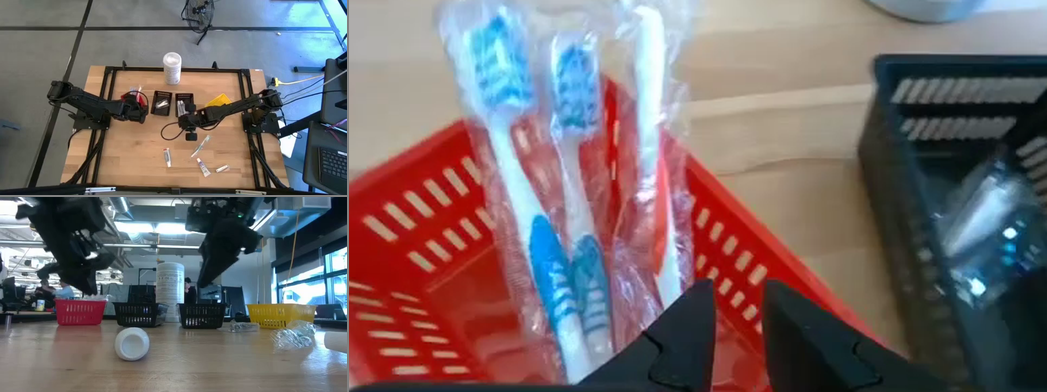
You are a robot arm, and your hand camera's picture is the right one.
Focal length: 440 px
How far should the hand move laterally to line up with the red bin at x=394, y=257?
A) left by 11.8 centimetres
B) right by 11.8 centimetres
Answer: A
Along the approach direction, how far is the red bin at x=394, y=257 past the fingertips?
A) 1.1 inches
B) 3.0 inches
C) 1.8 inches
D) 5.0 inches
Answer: C
